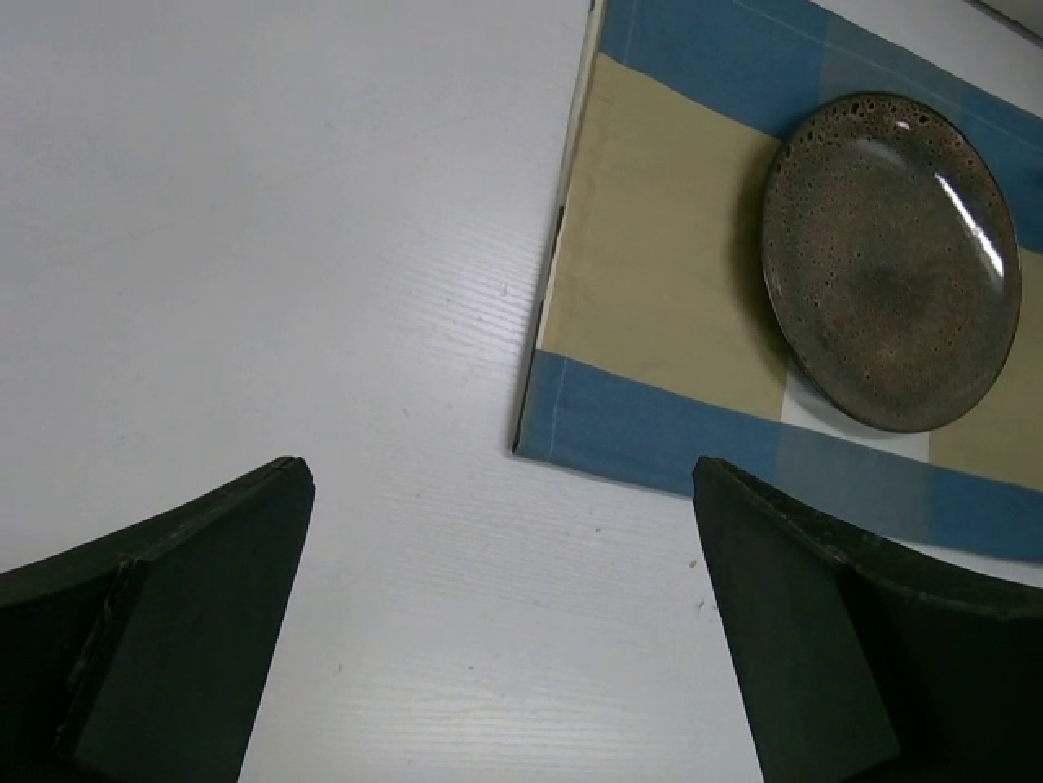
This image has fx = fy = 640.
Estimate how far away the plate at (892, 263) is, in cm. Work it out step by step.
Real span ≈ 24.0 cm
Edges: (891, 93), (891, 431)
Span in pixels = 431 - 93 = 338 px
Depth = focal length * real span / span in pixels = 640 * 24.0 / 338 = 45.4 cm
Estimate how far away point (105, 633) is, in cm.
7.8
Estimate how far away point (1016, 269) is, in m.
0.48
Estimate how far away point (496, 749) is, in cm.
35.6
